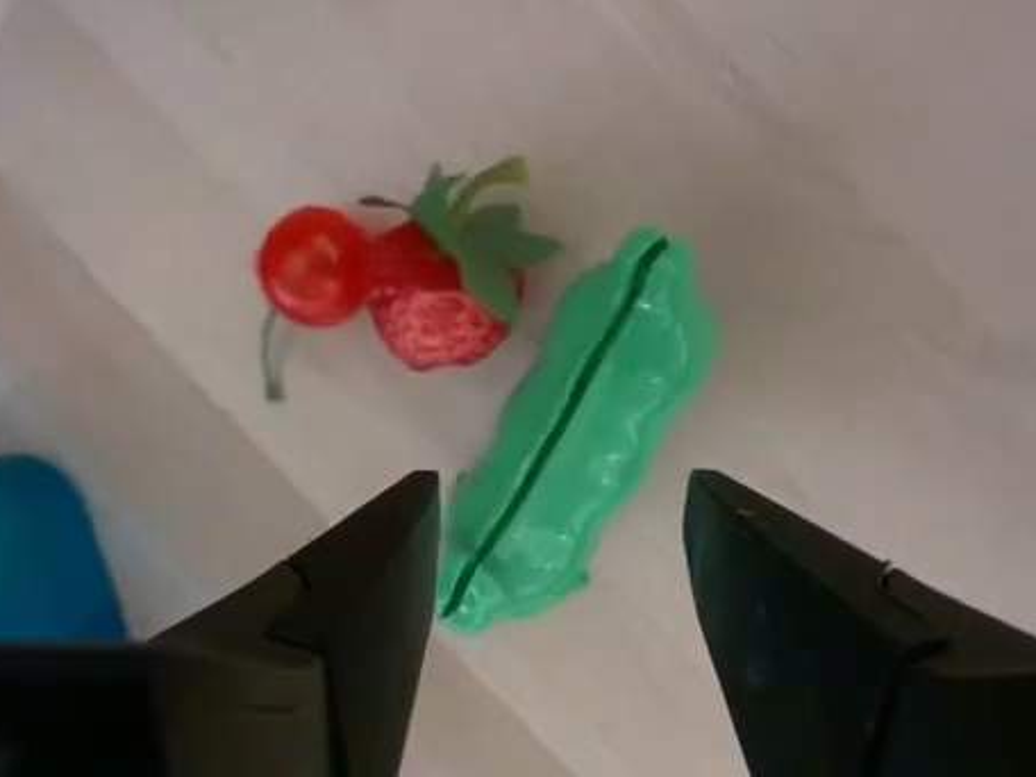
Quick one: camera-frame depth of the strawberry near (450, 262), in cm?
13.3 cm

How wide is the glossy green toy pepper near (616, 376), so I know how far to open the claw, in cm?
2.7 cm

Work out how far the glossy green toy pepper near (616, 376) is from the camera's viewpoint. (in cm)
12.1 cm

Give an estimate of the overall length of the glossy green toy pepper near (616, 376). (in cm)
8.2 cm

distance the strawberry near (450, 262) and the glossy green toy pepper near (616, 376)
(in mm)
37 mm

